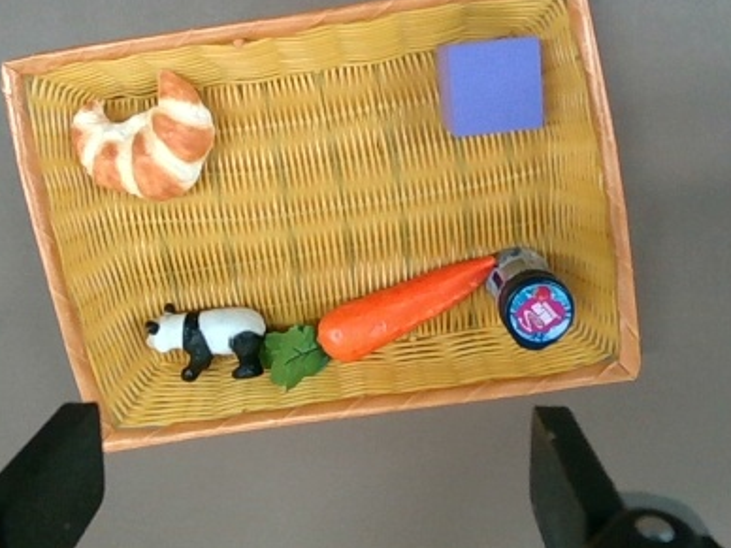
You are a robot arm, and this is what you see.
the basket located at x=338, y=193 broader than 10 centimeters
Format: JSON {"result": true}
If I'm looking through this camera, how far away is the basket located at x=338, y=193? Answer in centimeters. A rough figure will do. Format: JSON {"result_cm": 55}
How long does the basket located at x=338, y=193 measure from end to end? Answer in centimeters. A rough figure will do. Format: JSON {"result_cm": 39}
